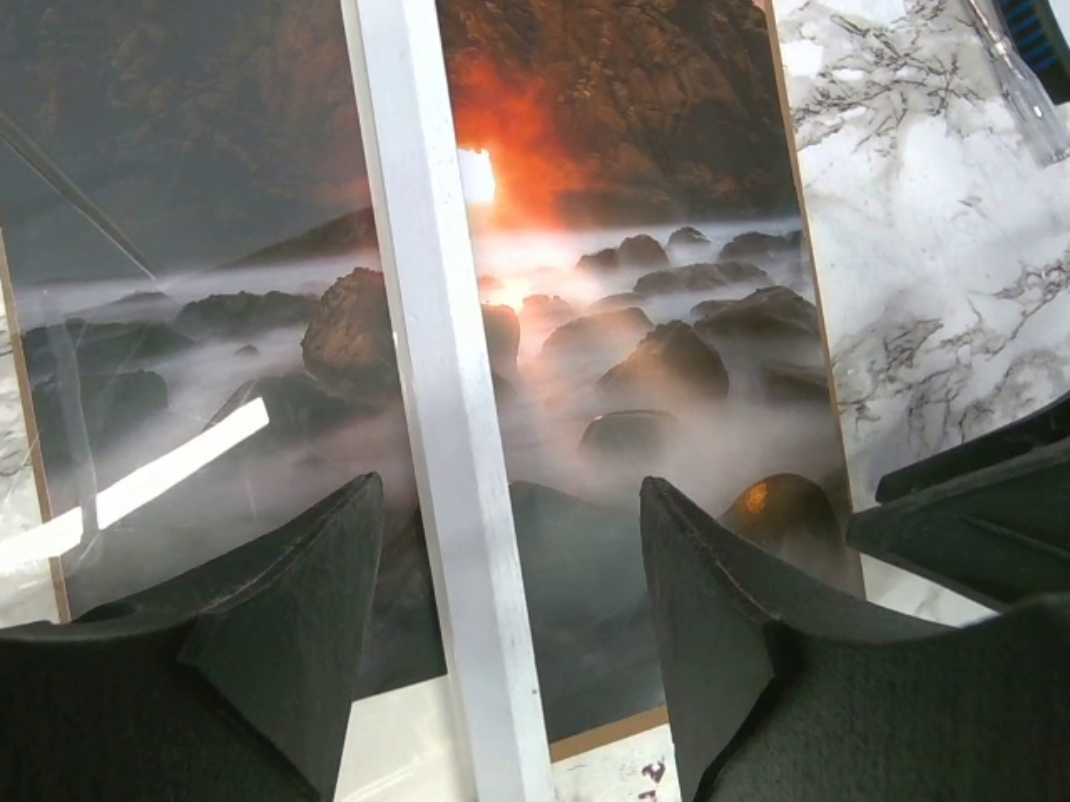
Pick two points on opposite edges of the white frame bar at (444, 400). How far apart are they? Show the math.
Actual size ≈ 3.2 cm
Edge pixels: (404, 407), (492, 393)
Size in pixels = sqrt((492 - 404)^2 + (407 - 393)^2) = 89 px
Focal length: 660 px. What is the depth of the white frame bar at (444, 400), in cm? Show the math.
Depth = focal length * actual size / size in pixels = 660 * 3.2 / 89 = 23.7 cm
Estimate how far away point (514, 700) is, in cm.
24.2
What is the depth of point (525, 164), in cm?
25.0
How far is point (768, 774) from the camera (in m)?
0.071
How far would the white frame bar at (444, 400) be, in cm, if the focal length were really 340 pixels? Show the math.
Depth = focal length * actual size / size in pixels = 340 * 3.2 / 89 = 12.2 cm
